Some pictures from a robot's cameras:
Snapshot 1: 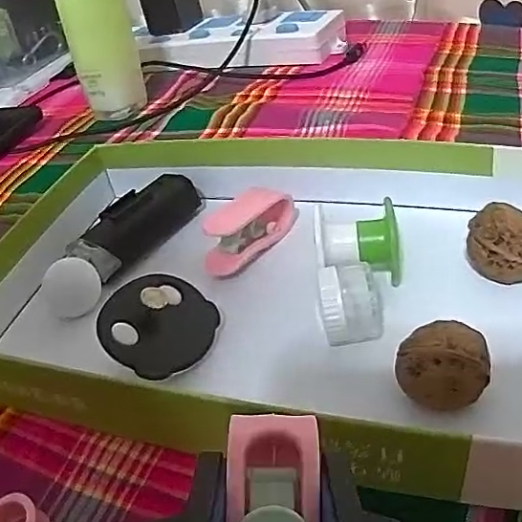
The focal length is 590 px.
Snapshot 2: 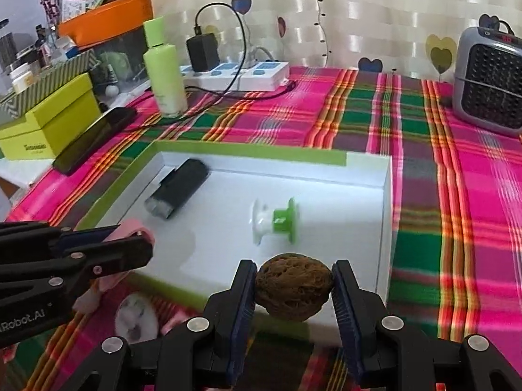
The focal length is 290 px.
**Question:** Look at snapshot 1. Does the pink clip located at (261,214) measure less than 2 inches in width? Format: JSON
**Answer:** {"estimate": true}

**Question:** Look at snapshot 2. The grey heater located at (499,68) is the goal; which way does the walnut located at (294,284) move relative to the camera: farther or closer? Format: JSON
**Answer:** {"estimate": "farther"}

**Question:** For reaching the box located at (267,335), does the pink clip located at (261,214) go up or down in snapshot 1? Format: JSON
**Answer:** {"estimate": "down"}

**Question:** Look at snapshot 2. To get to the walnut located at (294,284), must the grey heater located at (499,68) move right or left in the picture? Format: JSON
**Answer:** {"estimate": "left"}

